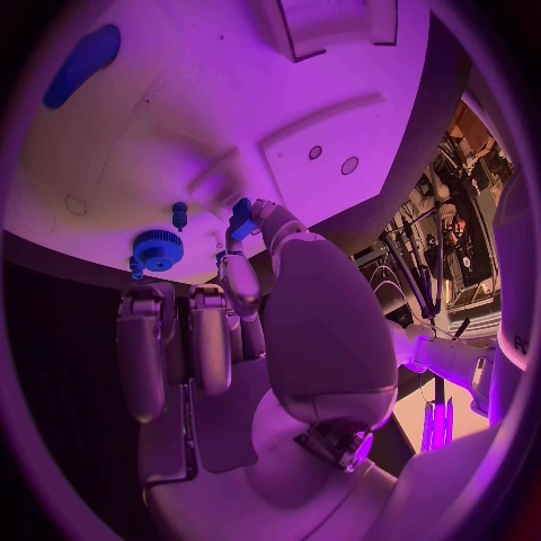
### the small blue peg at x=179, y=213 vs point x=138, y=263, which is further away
Point x=138, y=263 is the more distant one.

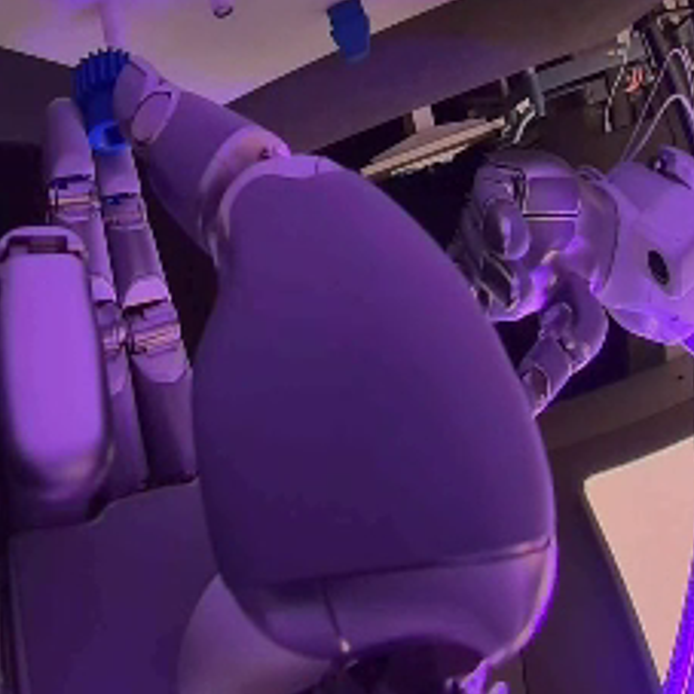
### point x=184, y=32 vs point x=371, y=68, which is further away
Point x=371, y=68 is the more distant one.

